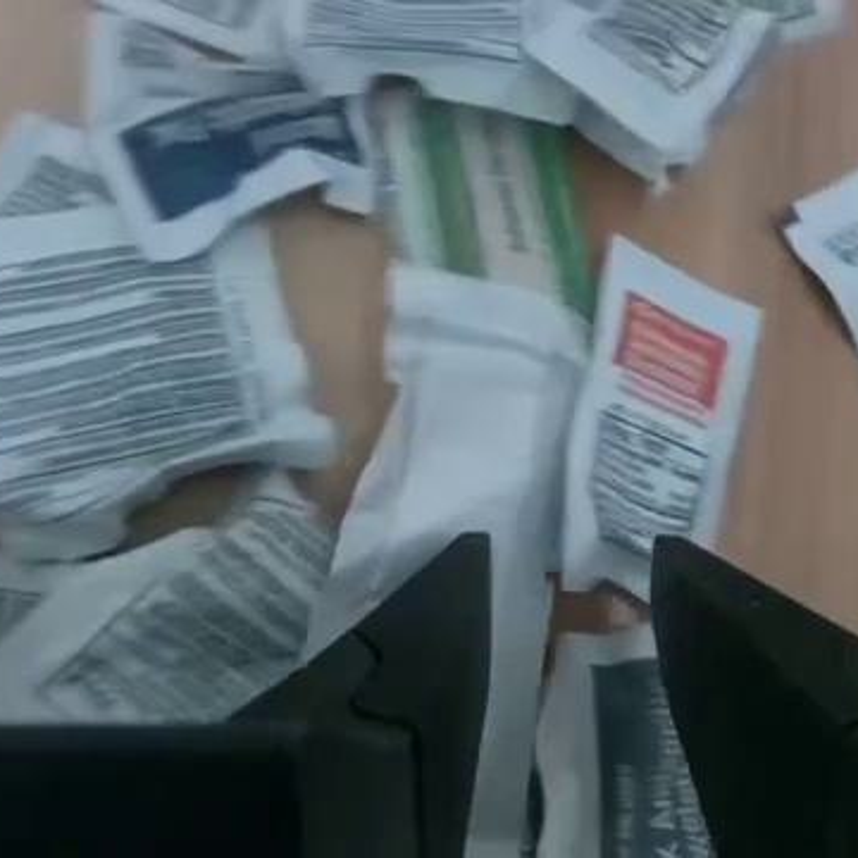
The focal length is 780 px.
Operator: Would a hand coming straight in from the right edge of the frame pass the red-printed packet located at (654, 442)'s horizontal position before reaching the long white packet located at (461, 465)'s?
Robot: yes
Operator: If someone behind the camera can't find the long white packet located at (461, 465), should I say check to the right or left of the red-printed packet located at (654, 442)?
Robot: left
